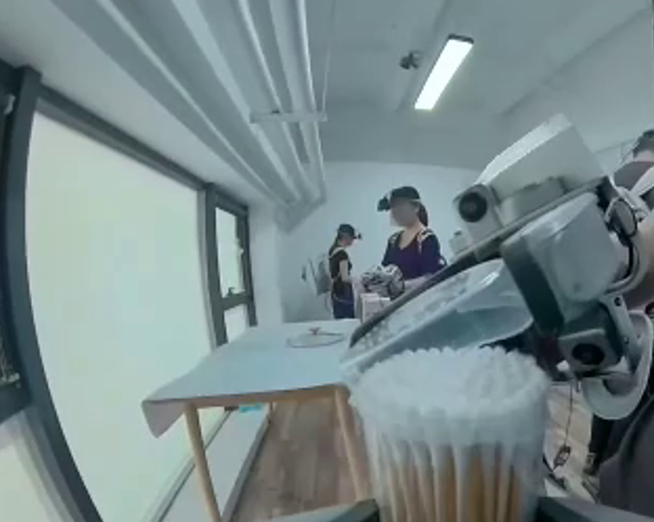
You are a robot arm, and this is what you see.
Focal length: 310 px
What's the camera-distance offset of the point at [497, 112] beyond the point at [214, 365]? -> 280 cm
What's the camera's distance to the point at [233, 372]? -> 129 cm
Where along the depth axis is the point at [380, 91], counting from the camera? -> 378 cm
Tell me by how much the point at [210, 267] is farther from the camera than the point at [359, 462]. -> 141 cm
